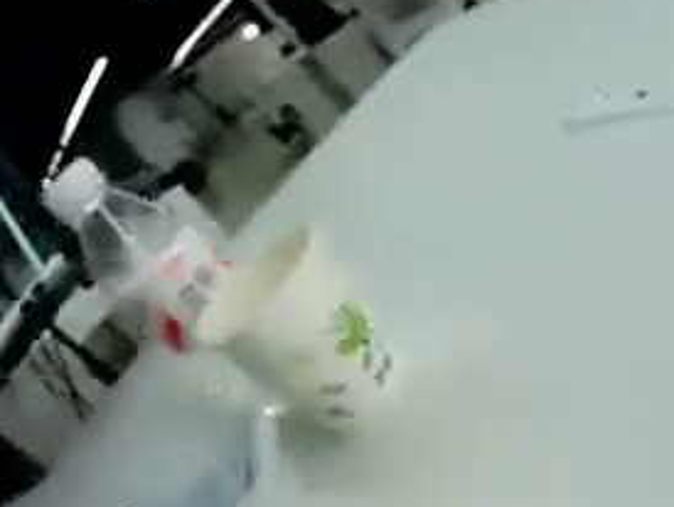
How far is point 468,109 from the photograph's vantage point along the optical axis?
1.573ft

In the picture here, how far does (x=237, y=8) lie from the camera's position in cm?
448.0

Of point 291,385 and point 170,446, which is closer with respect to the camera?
point 291,385

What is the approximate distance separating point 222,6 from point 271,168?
5.481 ft

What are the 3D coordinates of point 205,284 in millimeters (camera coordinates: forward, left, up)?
(253, 65, -15)

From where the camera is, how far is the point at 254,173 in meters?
4.53

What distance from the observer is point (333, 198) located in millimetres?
536

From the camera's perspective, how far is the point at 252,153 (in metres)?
4.62

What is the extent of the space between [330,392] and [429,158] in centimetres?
28.3

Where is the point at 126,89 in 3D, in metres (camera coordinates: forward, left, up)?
(4.446, 1.873, 1.615)

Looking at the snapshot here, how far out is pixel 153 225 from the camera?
251 millimetres

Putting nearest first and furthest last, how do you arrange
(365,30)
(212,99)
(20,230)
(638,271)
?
1. (638,271)
2. (20,230)
3. (365,30)
4. (212,99)

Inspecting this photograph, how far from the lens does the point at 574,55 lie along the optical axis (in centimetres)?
41.9

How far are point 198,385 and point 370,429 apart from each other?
0.691 feet

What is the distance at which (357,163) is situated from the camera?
57.2 centimetres

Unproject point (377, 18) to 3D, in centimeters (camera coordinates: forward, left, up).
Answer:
(276.4, -27.5, 134.9)

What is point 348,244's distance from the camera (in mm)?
413

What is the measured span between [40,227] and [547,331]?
512 millimetres

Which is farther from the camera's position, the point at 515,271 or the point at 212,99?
the point at 212,99

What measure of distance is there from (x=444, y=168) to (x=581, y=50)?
19.0 centimetres

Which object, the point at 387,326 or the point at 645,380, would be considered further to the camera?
the point at 387,326

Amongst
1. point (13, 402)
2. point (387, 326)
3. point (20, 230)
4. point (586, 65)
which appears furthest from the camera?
point (13, 402)

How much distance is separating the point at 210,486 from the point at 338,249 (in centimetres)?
21.5
